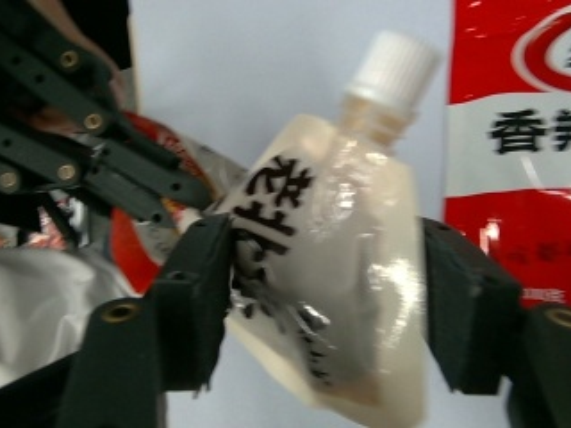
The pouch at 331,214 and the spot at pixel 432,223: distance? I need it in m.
About 0.027 meters apart.
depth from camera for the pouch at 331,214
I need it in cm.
9.0 centimeters, roughly.
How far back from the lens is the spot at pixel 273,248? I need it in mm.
94 millimeters, roughly.
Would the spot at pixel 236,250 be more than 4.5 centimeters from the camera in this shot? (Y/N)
Y
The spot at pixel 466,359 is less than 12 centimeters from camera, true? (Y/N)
Y
